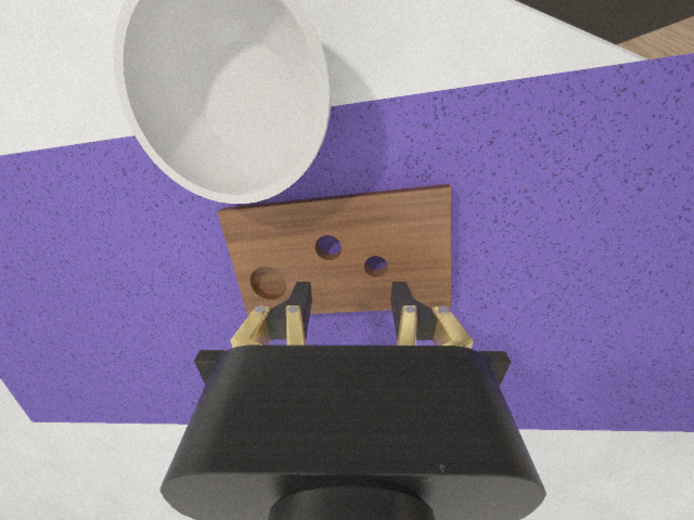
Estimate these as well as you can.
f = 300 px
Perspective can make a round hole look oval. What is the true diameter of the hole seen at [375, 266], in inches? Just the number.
0.6

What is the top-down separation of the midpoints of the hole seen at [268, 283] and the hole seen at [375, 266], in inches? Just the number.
3.0

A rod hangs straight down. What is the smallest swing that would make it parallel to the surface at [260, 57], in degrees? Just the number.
90

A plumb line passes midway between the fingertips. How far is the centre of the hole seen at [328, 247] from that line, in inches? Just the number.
0.8

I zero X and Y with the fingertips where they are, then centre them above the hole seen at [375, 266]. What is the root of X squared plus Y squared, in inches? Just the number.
0.5

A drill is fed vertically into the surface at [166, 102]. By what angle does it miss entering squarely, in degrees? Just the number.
56

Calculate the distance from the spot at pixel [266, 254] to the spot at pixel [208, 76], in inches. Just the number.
4.2

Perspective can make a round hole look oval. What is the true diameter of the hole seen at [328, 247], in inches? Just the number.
0.7

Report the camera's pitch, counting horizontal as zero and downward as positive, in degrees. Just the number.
66

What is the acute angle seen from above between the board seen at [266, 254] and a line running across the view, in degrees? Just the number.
7

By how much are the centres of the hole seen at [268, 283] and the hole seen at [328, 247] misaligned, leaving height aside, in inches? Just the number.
2.0

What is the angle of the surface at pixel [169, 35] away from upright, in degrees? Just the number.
32

